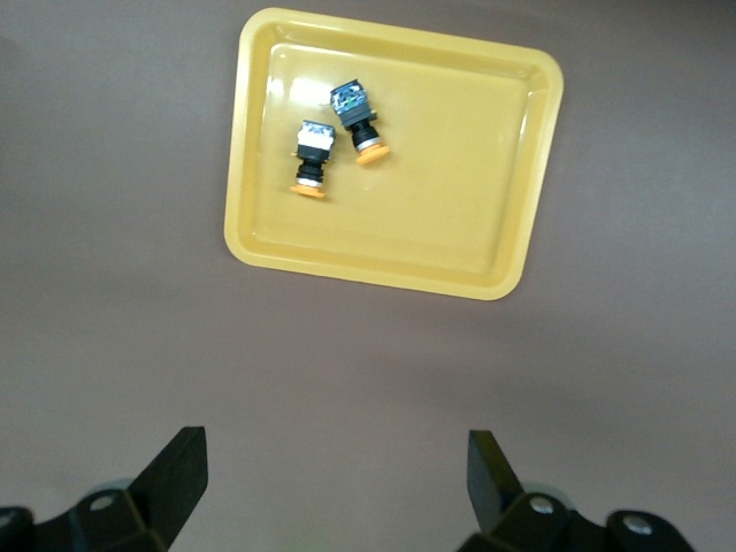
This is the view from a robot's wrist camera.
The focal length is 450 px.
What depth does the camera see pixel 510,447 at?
~57.2 cm
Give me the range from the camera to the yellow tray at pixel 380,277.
~50.8 cm
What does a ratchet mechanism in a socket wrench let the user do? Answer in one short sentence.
It lets them keep turning a fastener in one direction by swinging the handle back and forth without removing the tool.
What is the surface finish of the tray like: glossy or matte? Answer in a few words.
Smooth and glossy
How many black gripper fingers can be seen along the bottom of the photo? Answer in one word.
Two
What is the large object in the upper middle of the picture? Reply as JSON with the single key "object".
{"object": "tray"}
